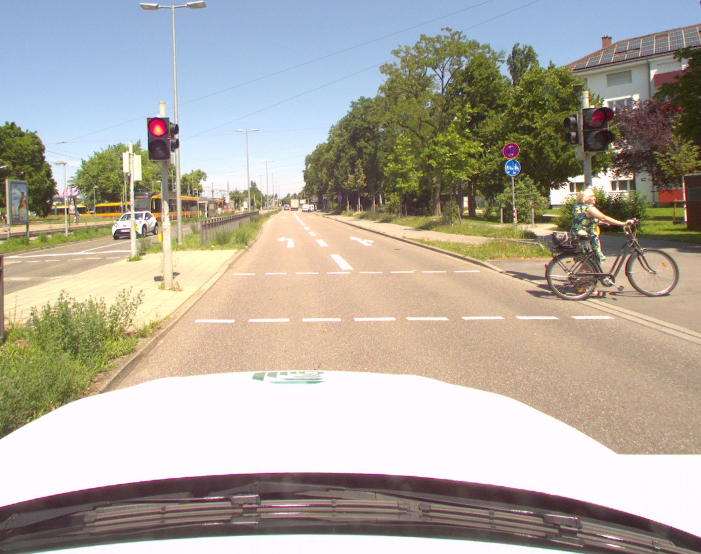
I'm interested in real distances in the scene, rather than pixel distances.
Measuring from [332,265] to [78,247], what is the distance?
14.4 meters

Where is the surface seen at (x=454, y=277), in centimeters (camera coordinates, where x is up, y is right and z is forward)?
(4, 202, 952)

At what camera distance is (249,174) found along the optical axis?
39992mm

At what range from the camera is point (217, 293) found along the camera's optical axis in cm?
756

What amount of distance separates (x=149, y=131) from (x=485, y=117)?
36577 mm

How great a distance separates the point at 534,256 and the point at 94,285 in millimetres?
10013

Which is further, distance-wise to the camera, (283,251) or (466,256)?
(283,251)

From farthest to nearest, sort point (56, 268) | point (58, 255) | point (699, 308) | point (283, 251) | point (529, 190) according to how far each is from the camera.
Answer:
point (529, 190)
point (58, 255)
point (283, 251)
point (56, 268)
point (699, 308)

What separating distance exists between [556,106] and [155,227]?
2556cm

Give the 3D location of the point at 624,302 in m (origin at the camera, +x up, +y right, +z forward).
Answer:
(-0.29, 3.90, 7.33)

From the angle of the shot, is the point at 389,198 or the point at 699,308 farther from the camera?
the point at 389,198

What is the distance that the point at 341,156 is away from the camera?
58765 mm

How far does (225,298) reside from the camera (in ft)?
24.1

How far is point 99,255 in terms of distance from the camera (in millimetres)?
14695

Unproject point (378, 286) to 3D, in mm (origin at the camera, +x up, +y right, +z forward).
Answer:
(-140, 446, 8443)

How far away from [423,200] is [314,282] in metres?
36.6

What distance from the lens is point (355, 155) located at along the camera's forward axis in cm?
5818

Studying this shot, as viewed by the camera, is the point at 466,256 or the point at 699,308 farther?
the point at 466,256

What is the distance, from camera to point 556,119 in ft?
91.2

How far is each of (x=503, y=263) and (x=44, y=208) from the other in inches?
3270

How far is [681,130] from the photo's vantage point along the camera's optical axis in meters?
15.1

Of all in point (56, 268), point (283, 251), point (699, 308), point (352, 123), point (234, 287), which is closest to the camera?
point (699, 308)

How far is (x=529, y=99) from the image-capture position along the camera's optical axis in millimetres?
29523
